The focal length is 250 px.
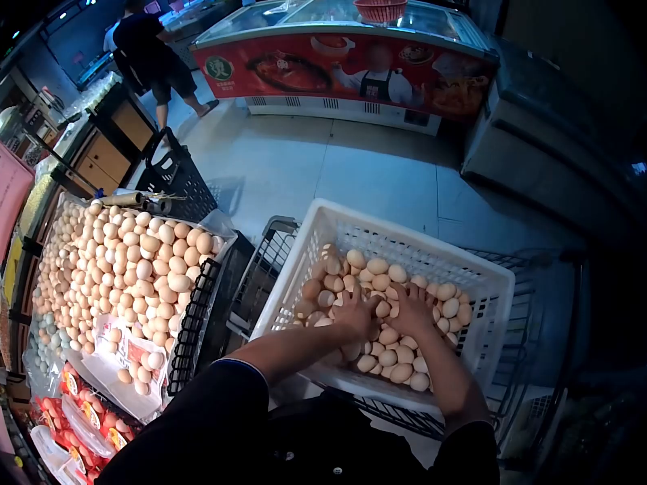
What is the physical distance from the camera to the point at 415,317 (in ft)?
1.516

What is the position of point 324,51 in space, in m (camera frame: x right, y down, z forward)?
(0.024, -1.056, 1.084)

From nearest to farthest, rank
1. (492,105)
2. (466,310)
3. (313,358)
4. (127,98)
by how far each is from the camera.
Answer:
(313,358) < (466,310) < (492,105) < (127,98)

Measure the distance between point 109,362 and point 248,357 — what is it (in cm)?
68.8

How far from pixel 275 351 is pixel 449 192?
4.839 feet

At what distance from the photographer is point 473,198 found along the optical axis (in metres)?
1.350

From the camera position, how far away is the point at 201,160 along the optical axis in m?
1.774

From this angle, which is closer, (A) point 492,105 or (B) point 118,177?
(A) point 492,105

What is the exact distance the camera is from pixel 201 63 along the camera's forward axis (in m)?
1.238

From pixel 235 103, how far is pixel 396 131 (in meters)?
1.447

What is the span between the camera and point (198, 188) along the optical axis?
1.244 m

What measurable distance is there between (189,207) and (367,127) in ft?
4.474

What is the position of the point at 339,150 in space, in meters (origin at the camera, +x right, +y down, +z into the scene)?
(0.117, -0.635, 1.647)

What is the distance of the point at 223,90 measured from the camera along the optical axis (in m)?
1.474

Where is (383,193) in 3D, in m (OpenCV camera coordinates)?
(0.362, -0.293, 1.440)

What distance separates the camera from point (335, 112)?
164.6 centimetres

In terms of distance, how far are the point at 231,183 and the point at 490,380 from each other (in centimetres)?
173.1

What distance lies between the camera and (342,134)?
5.540 ft

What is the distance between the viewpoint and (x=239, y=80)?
1358 mm

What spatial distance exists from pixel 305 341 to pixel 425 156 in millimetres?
1608

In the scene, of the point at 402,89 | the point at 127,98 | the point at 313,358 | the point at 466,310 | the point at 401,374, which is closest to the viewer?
the point at 313,358
